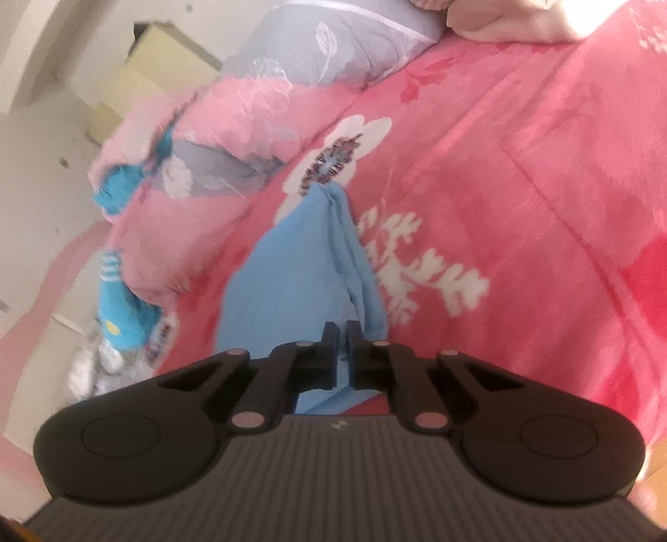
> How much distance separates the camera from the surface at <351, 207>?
32.8 cm
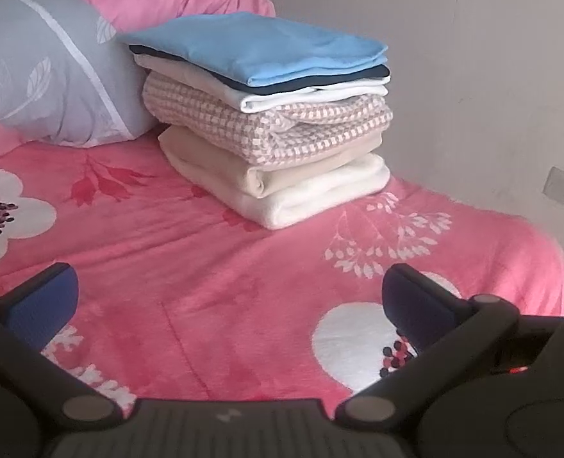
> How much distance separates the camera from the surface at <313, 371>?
40.3 cm
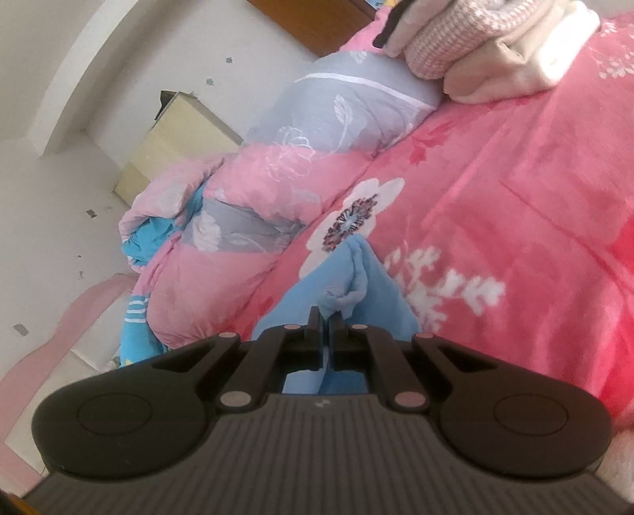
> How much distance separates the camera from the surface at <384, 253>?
33.2 cm
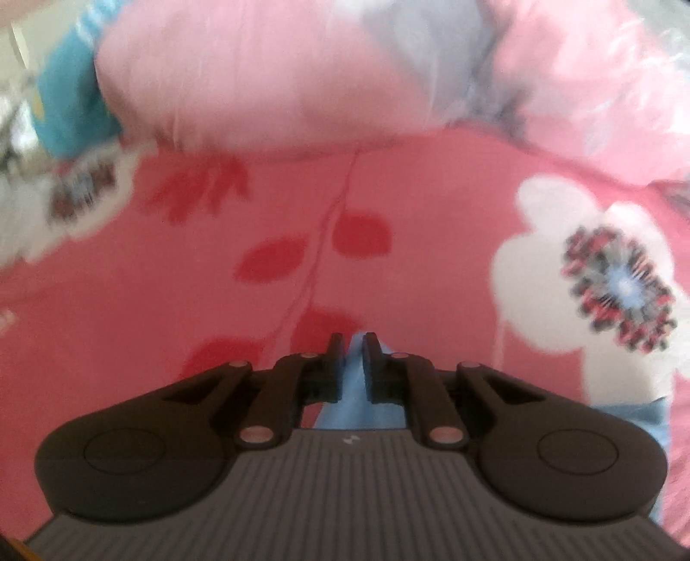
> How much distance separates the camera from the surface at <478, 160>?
27.4 cm
